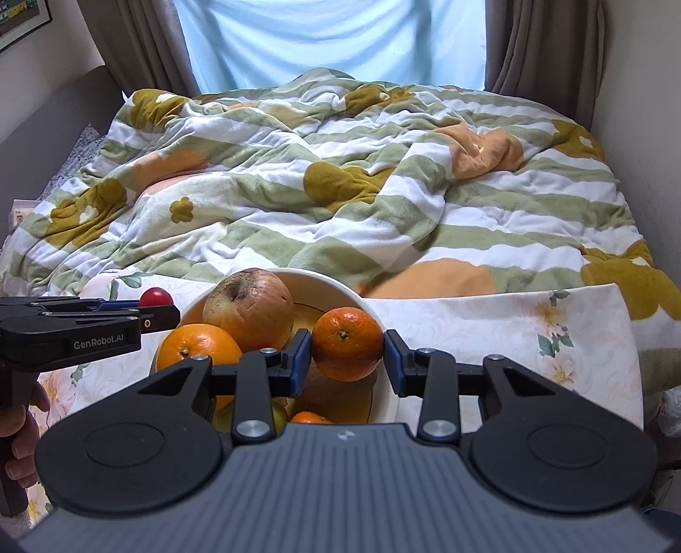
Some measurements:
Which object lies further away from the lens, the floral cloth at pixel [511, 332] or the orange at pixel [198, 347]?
The floral cloth
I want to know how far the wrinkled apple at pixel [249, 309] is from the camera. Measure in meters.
Approximately 0.208 m
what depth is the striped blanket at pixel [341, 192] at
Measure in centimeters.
Approximately 60.9 cm
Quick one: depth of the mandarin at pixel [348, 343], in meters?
Approximately 0.127 m
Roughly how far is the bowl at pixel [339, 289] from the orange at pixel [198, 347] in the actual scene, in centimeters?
Approximately 11.9 cm
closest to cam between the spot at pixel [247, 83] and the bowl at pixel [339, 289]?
The bowl at pixel [339, 289]
